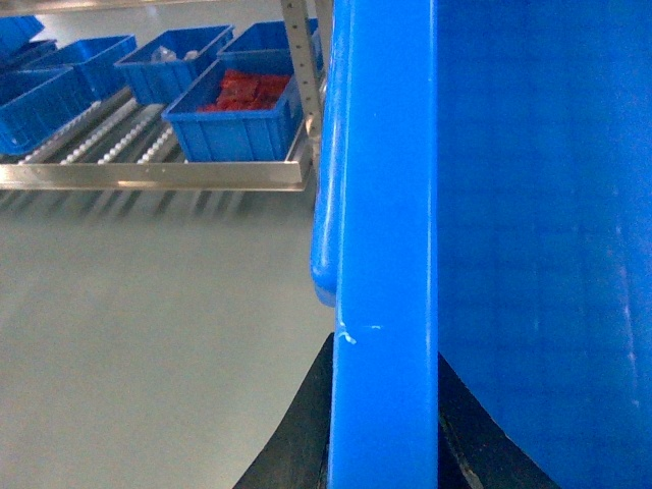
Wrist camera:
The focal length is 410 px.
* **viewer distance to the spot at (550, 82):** 23 cm
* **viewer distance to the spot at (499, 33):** 24 cm
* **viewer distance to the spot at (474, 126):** 23 cm
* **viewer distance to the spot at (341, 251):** 7 cm
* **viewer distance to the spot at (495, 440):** 6 cm
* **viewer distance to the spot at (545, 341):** 20 cm
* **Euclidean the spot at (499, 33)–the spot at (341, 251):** 24 cm
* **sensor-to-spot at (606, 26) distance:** 23 cm
